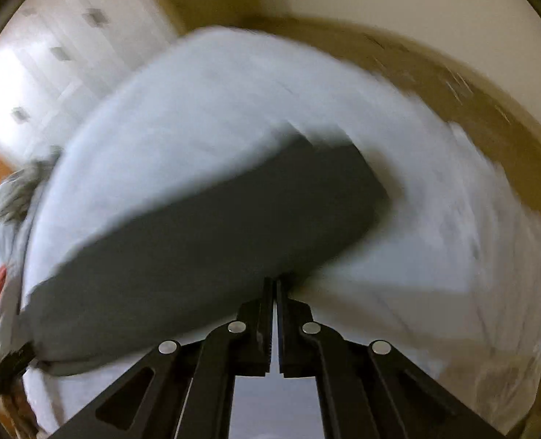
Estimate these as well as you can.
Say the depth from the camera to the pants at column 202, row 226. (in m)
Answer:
0.183 metres.
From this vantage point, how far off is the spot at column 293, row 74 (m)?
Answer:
0.256 metres.
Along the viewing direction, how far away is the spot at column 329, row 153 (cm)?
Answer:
17.2 centimetres.
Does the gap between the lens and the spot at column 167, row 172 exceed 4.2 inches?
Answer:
Yep.
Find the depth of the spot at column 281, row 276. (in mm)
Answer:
145 millimetres.
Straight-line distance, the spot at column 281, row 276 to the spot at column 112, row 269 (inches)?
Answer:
7.8 inches.
